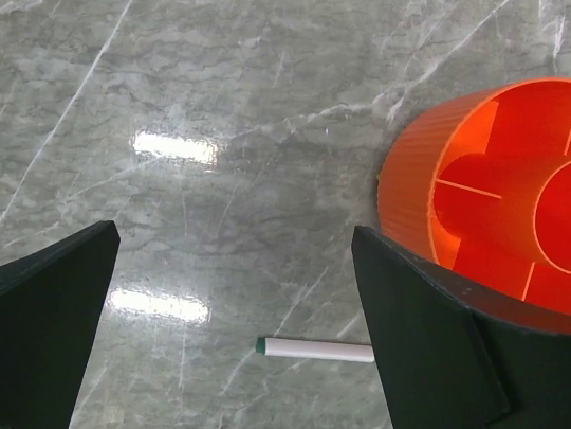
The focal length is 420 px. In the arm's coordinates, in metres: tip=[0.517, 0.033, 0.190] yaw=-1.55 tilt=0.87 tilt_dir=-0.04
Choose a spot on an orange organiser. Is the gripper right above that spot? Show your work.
Orange organiser: pixel (485, 178)
Where the gripper would land: (229, 204)
Offset right in the image ≈ 0.154 m
Offset up in the image ≈ 0.021 m
Image right, in the arm's axes = (cos(yaw), sin(yaw)) = (cos(-1.55), sin(-1.55)) = (0.021, -1.000)
Image up, in the arm's axes = (-sin(yaw), cos(yaw)) = (1.000, 0.021)
Move = offset right × image right + offset up × image up = 0.154 × (0.021, -1.000) + 0.021 × (1.000, 0.021) = (0.024, -0.154) m
Target = tip + move = (0.517, 0.033) + (0.024, -0.154) = (0.541, -0.121) m
Length of the move = √(0.024² + (-0.154)²) = 0.156 m
Lined up (within 0.02 m)? 0.156 ≥ 0.02, so no
